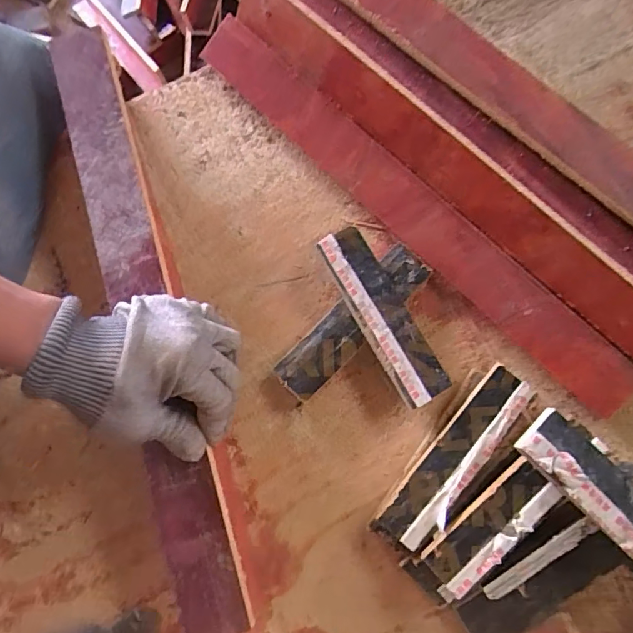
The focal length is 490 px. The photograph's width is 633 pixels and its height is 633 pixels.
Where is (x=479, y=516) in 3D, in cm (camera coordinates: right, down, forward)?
(12.5, 15.4, 37.4)

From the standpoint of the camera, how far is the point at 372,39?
0.443 m

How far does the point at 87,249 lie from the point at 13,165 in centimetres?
9.2

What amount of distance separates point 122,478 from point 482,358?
1.086 ft

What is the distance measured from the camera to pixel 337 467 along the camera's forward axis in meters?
0.423

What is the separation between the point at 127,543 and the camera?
41.7 centimetres

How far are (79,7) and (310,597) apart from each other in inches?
52.20

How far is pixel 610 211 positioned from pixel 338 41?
0.276 metres

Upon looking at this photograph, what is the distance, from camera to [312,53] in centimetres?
45.2

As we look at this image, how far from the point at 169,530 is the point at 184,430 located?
7.8 centimetres

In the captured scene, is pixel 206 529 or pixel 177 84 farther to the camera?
pixel 177 84

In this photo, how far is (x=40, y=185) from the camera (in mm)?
465

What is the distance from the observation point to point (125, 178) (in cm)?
41.2

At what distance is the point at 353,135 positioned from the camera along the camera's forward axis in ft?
1.497

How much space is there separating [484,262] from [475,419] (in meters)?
0.136

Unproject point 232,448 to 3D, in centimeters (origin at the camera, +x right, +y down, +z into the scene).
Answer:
(-7.4, 11.6, 42.9)

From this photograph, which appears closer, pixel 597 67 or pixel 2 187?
pixel 2 187

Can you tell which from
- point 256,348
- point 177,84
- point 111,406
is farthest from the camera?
point 177,84

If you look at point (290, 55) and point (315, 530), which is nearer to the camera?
point (315, 530)

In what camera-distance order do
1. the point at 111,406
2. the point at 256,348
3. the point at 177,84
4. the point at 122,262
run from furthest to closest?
the point at 177,84, the point at 256,348, the point at 122,262, the point at 111,406

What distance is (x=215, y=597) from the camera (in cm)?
35.1

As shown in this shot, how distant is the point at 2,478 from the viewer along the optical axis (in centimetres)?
42.9

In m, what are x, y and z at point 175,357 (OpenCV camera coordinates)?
(-0.091, 0.027, 0.318)
